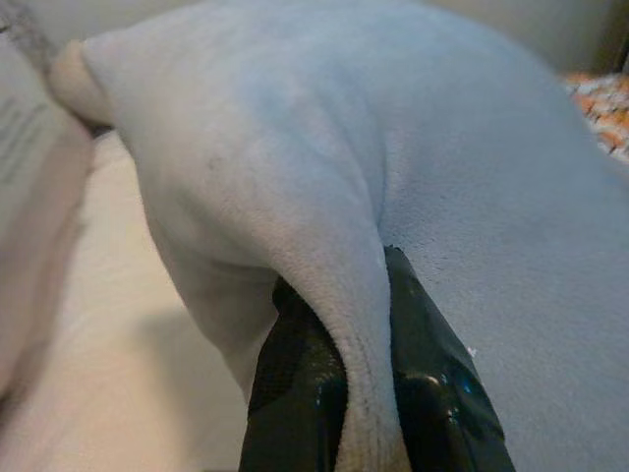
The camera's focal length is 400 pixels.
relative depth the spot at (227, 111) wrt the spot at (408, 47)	-0.044m
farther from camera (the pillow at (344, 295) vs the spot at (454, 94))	the spot at (454, 94)
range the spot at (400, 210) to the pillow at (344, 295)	0.049m
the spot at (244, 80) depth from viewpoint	0.094m
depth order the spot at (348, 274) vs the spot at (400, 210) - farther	the spot at (400, 210)
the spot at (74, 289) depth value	0.500m
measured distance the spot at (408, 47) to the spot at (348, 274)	0.097m
